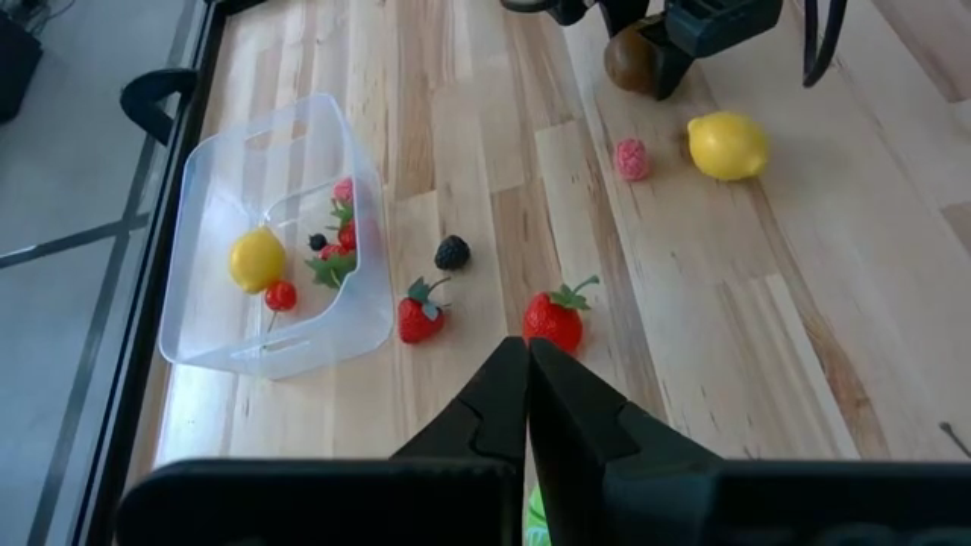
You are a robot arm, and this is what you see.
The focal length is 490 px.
Against the lemon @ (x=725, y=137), is the container @ (x=264, y=172) nearer to or farther from the camera? Reply closer or farther.

Farther.

On screen, must the blackberry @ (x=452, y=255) move down or up to reach the container @ (x=264, y=172)?

Up.

Would the robot find the lemon too wide for its fingers, which open to 3 cm? Reply YES or NO.

YES.

For the lemon, the stationary target, which direction must the blackberry be moved horizontally in the image?

Right.

Where is the blackberry relative to the pink berry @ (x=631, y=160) in the image, left or right?

Left.

With the container @ (x=264, y=172) as reference, answer right or left: where is the pink berry in the image?

Right.

